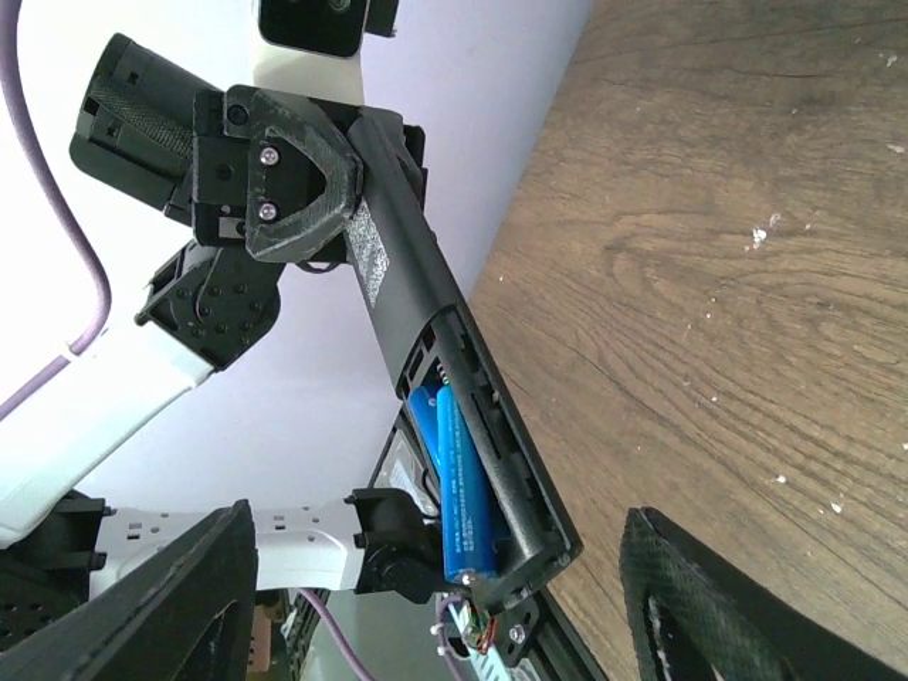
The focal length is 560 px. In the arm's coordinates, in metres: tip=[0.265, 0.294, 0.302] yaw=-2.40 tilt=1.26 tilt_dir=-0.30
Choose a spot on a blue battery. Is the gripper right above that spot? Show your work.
Blue battery: pixel (468, 546)
Spot straight below the gripper: (534, 549)
Offset right in the image ≈ -0.011 m
Offset up in the image ≈ 0.001 m
Image right, in the arm's axes = (cos(yaw), sin(yaw)) = (cos(-2.40), sin(-2.40)) = (-0.737, -0.675)
Image up, in the arm's axes = (-sin(yaw), cos(yaw)) = (0.675, -0.737)
Move = offset right × image right + offset up × image up = -0.011 × (-0.737, -0.675) + 0.001 × (0.675, -0.737) = (0.009, 0.007) m
Goal = tip + move = (0.265, 0.294) + (0.009, 0.007) = (0.274, 0.301) m
Length of the move = √(0.009² + 0.007²) = 0.011 m
Lined up (within 0.02 m)? 0.011 < 0.02, so yes
